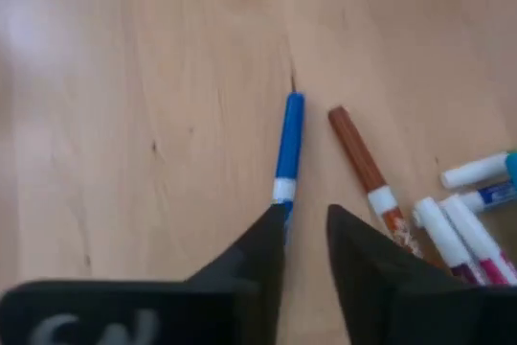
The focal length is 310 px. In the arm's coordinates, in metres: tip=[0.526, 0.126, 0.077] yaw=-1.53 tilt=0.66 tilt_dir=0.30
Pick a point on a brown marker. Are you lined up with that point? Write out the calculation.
Brown marker: pixel (369, 172)
Going straight down, the gripper lands at: (317, 237)
Gap right in the picture ≈ 0.026 m
Gap up in the picture ≈ 0.031 m
Picture right, in the arm's axes = (cos(yaw), sin(yaw)) = (cos(-1.53), sin(-1.53)) = (0.041, -0.999)
Picture up, in the arm's axes = (-sin(yaw), cos(yaw)) = (0.999, 0.041)
Move = gap right × picture right + gap up × picture up = 0.026 × (0.041, -0.999) + 0.031 × (0.999, 0.041) = (0.032, -0.025) m
Target = tip + move = (0.526, 0.126) + (0.032, -0.025) = (0.558, 0.101) m
Length of the move = √(0.032² + (-0.025)²) = 0.041 m
Lined up (within 0.02 m)? 0.041 ≥ 0.02, so no
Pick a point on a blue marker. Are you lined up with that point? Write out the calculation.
Blue marker: pixel (287, 144)
Going straight down, the gripper lands at: (317, 237)
Gap right in the picture ≈ -0.013 m
Gap up in the picture ≈ 0.047 m
Picture right, in the arm's axes = (cos(yaw), sin(yaw)) = (cos(-1.53), sin(-1.53)) = (0.041, -0.999)
Picture up, in the arm's axes = (-sin(yaw), cos(yaw)) = (0.999, 0.041)
Move = gap right × picture right + gap up × picture up = -0.013 × (0.041, -0.999) + 0.047 × (0.999, 0.041) = (0.046, 0.015) m
Target = tip + move = (0.526, 0.126) + (0.046, 0.015) = (0.572, 0.141) m
Length of the move = √(0.046² + 0.015²) = 0.048 m
Lined up (within 0.02 m)? 0.048 ≥ 0.02, so no
